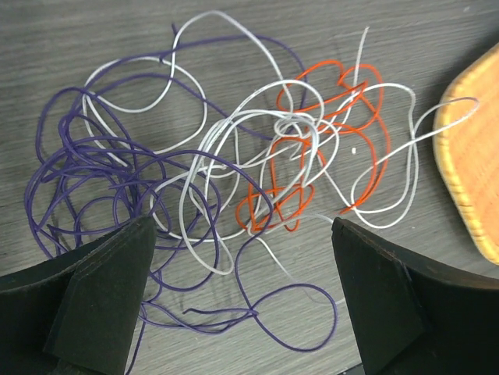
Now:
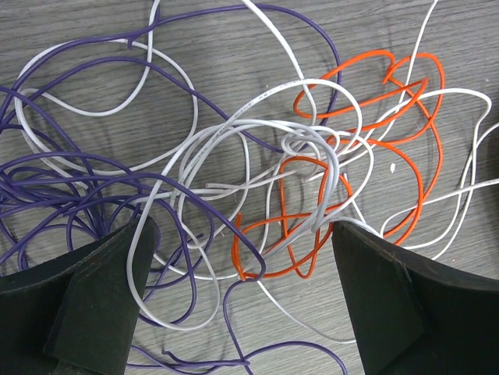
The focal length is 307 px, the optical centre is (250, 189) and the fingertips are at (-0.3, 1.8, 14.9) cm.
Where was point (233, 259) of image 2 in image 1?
[237, 222]
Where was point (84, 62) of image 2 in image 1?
[126, 75]
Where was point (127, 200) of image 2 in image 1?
[153, 185]
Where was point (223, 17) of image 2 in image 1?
[222, 44]
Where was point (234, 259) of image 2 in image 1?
[238, 221]
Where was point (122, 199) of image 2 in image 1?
[150, 183]
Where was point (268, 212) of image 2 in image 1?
[261, 187]
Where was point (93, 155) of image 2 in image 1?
[133, 141]
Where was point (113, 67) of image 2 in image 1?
[146, 78]
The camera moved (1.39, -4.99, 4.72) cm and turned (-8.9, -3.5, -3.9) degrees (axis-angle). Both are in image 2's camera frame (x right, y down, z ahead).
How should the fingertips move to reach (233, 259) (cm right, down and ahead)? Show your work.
In image 1: (237, 222)
Lens distortion: small
With the camera's turn undone = (237, 222) rotated by (8.9, 3.5, 3.9) degrees = (255, 174)
Disparity in y = 174 - 259 = -85 px
Pixels from centre = 174 - 189 = -15 px
Depth = (focal length * move down - pixels from centre * move ahead) / disparity = (307 * (-4.99) - (-15) * 4.72) / (-85) = (-1531.93 - (-70.8)) / (-85) = -1461.13 / (-85) = 17.2 cm
Right of the camera = (x - centre x) * depth / focal length = (233 - 250) * 17.2 / 307 = -1.0 cm
Down from the camera = (y - centre y) * depth / focal length = (259 - 189) * 17.2 / 307 = 3.9 cm
Offset = (right, down, depth) - fingertips = (-1.0, 3.9, 17.2) - (-0.3, 1.8, 14.9) = (-0.7, 2.1, 2.3) cm
Between the fingers? no
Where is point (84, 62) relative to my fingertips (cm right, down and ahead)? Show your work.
In image 1: (126, 75)
Lens distortion: small
With the camera's turn undone = (126, 75) rotated by (8.9, 3.5, 3.9) degrees = (149, 12)
Disparity in x = 149 - 84 = 65 px
Pixels from centre = 149 - 250 = -101 px
Depth = (focal length * move right - pixels from centre * move ahead) / disparity = (307 * 1.39 - (-101) * 4.72) / 65 = (426.73 - (-476.72)) / 65 = 903.45 / 65 = 13.9 cm
Right of the camera = (x - centre x) * depth / focal length = (84 - 250) * 13.9 / 307 = -7.5 cm
Down from the camera = (y - centre y) * depth / focal length = (62 - 189) * 13.9 / 307 = -5.8 cm
Offset = (right, down, depth) - fingertips = (-7.5, -5.8, 13.9) - (-0.3, 1.8, 14.9) = (-7.2, -7.6, -1.0) cm
Between the fingers? no
